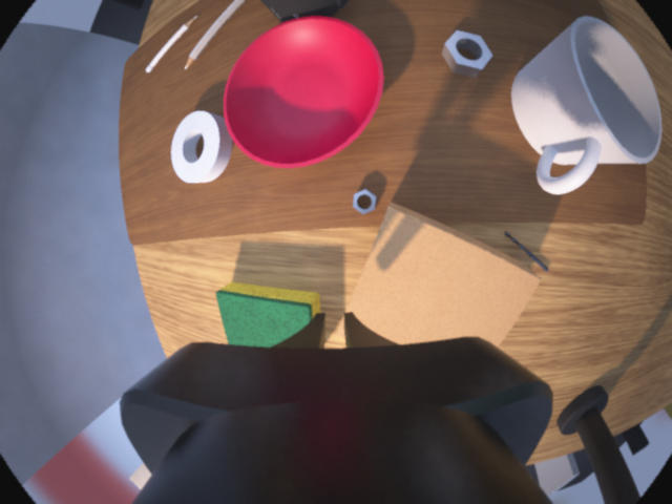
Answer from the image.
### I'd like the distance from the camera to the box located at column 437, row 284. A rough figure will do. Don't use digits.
fourteen centimetres

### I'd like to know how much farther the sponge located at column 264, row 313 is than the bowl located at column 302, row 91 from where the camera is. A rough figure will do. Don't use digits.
four centimetres

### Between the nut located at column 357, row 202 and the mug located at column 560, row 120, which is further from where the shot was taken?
the nut

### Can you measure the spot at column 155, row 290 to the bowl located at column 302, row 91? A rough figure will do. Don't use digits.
thirty-three centimetres

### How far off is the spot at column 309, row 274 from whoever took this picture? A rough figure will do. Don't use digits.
twenty-one centimetres

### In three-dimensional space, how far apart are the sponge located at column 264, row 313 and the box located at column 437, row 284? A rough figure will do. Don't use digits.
fourteen centimetres

